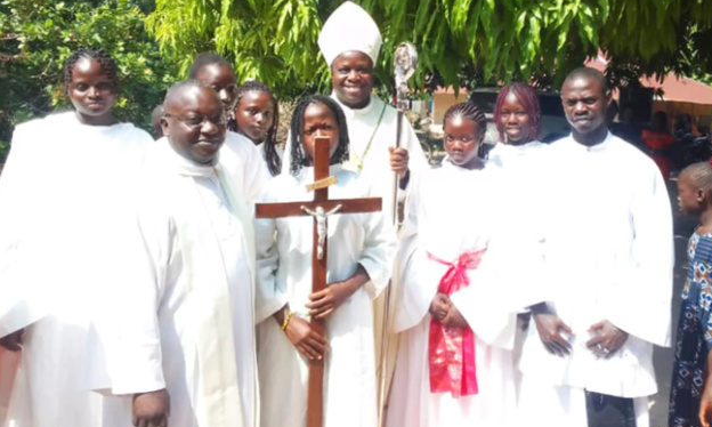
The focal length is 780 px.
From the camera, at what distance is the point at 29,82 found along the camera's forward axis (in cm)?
870

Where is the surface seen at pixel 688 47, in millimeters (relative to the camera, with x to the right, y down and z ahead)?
(4255, -2124, 10090)

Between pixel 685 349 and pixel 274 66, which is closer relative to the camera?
pixel 685 349

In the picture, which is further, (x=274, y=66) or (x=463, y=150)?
(x=274, y=66)

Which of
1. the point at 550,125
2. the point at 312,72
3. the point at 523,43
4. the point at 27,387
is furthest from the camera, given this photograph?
the point at 550,125

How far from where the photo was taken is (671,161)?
14.9 meters

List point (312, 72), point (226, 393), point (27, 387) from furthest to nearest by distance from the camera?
point (312, 72) → point (27, 387) → point (226, 393)

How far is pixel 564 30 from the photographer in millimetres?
4634

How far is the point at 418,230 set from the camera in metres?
4.05

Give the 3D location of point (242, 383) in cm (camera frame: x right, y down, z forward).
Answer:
(-44, 66, 303)

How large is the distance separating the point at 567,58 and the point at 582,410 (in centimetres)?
344

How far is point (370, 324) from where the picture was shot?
11.2ft

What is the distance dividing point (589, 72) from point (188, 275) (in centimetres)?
208

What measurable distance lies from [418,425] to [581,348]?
3.05 ft

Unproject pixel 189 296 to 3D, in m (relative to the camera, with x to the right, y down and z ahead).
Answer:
(-0.60, 0.30, 2.84)

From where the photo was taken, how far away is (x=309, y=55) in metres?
5.98

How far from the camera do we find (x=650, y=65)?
29.1 ft

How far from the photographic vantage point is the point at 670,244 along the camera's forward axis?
3.66 metres

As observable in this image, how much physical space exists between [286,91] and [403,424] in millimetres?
5182

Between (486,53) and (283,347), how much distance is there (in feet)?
9.28

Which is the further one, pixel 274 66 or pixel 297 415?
pixel 274 66

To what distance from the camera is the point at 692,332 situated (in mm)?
3965

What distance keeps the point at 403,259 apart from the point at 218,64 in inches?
54.3
